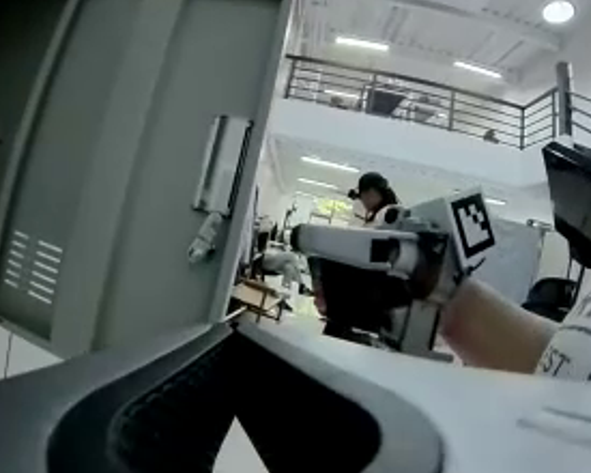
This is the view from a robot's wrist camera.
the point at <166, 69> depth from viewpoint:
10.3 in.
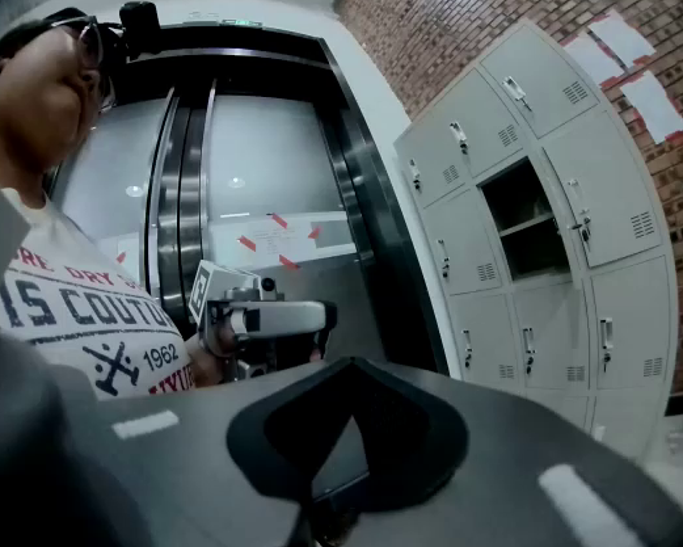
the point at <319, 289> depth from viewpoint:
35.2 in.
